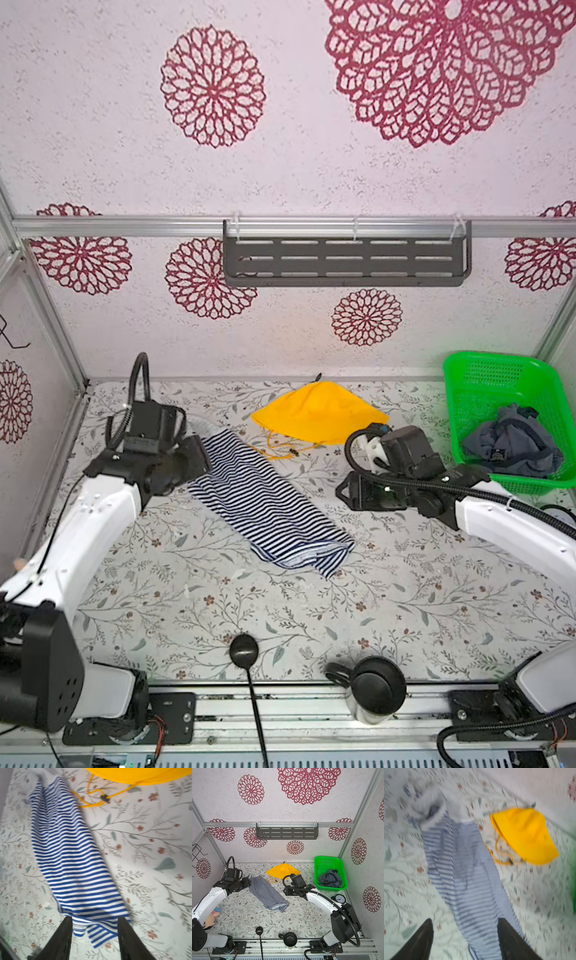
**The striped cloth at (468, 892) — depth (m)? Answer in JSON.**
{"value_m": 0.253}

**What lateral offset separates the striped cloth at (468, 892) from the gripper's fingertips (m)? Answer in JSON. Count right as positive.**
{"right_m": 0.005}

